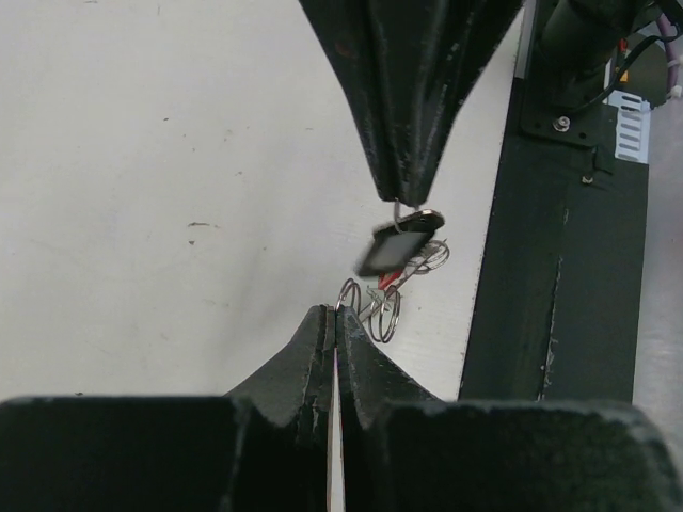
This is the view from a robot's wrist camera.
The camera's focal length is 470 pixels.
Measure how far point (307, 131) and point (279, 59) are from each other. (Unit: cm)
8.4
Can you tell how far point (279, 59) is from the camera, in cm?
43.5
Give me the depth of point (220, 313). (Unit: cm)
36.1
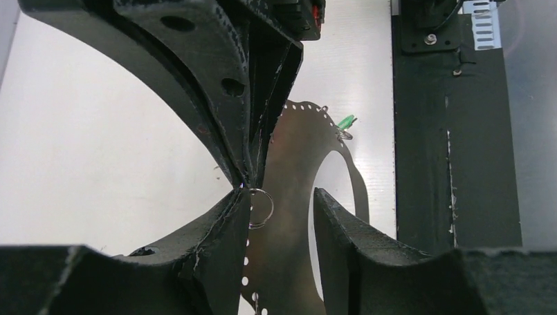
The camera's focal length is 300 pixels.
Measure how far point (133, 135) and point (156, 5) are from each other. (Unit: cm)
45.2
Can you tell how far point (156, 5) is from the camera, in cm?
7.4
Give me the depth of point (138, 103). (Unit: cm)
49.1
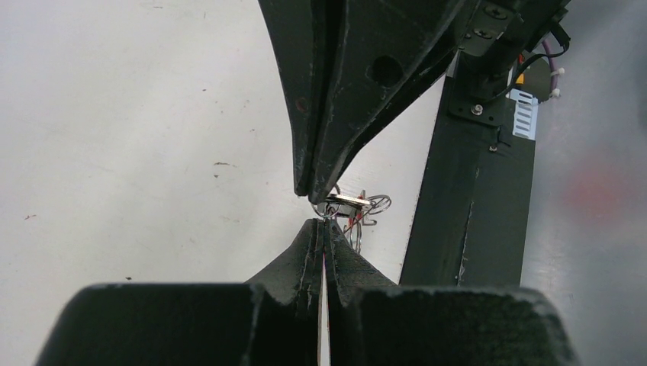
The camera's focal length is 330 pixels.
Measure how far point (226, 58) and point (179, 270) are from each other. (Unit: cm)
27.8
Can you tell how far point (371, 78) is from the camera, in cm?
8.0
Give me the depth of point (18, 59). (Unit: cm)
43.3
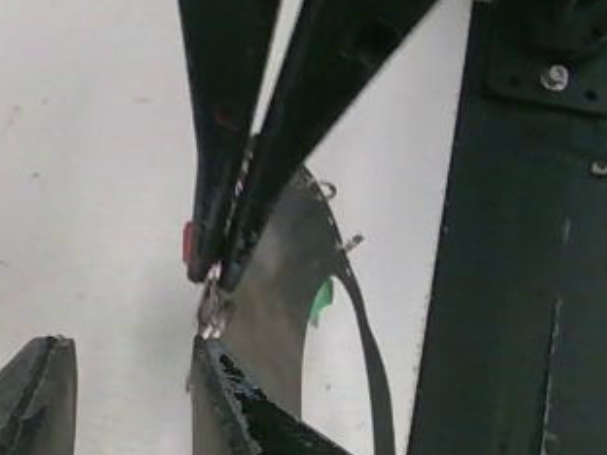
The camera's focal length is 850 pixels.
Measure how far point (495, 296) and point (572, 203) are from each other. (Unit: cm)
6.8
Can you tell how far point (135, 191) is from the camera, in cm?
44.8
Give me the depth of point (495, 296). (Unit: cm)
45.5
